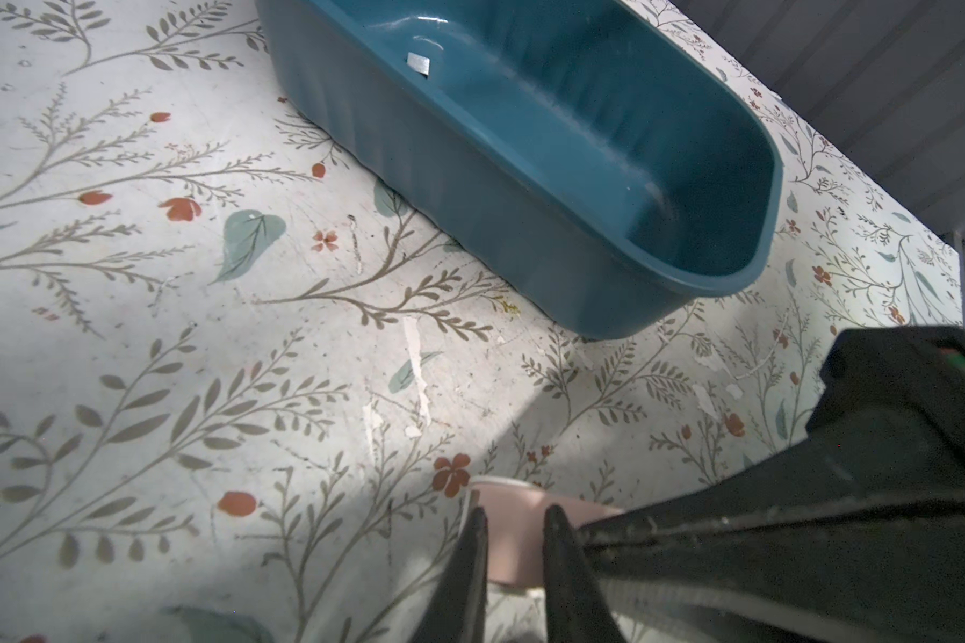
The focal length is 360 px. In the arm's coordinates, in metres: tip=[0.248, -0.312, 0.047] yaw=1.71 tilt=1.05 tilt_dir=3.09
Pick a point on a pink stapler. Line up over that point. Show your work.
Pink stapler: pixel (513, 548)
Where the gripper would land: (508, 530)
Error right in the picture: about 0.002 m
Error up in the picture: about -0.003 m
Picture right, in the arm's axes = (cos(yaw), sin(yaw)) = (cos(1.71), sin(1.71)) = (-0.139, 0.990)
Picture up, in the arm's axes = (-sin(yaw), cos(yaw)) = (-0.990, -0.139)
Move = error right * picture right + error up * picture up = 0.002 * (-0.139, 0.990) + (-0.003) * (-0.990, -0.139) = (0.003, 0.002) m
Target = tip + move = (0.248, -0.312) + (0.003, 0.002) = (0.251, -0.310) m
Length of the move = sqrt(0.003^2 + 0.002^2) = 0.004 m
Lined up before the move (within 0.02 m)? 0.004 < 0.02, so yes
